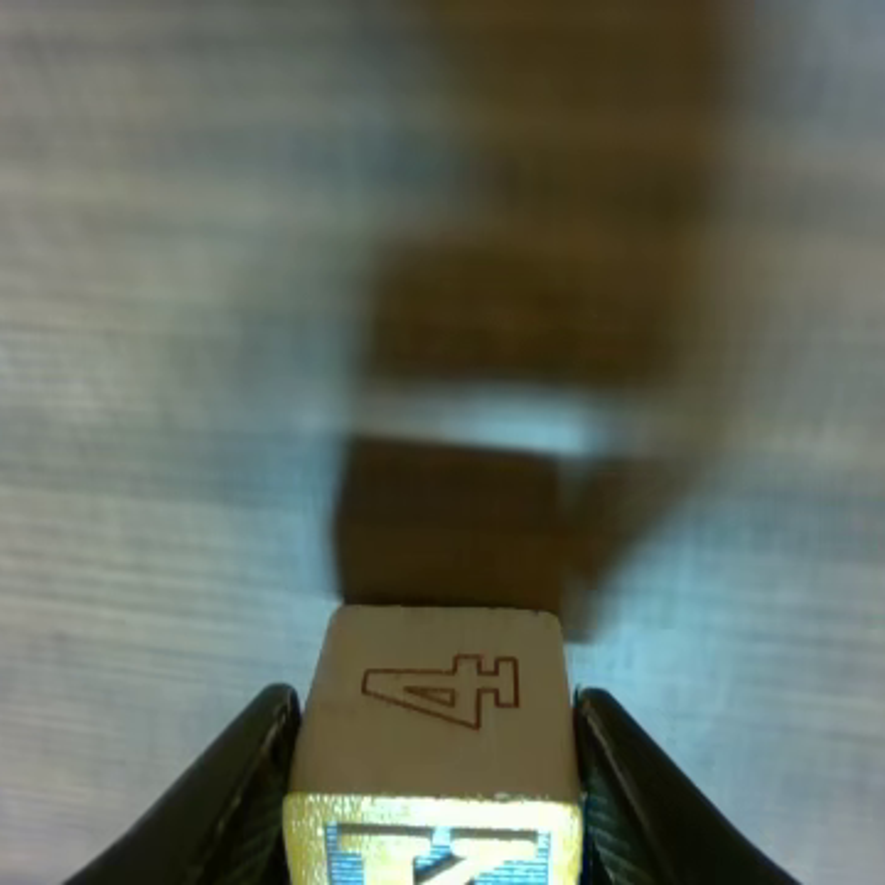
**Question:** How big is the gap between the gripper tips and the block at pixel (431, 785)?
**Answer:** approximately 0.7 in

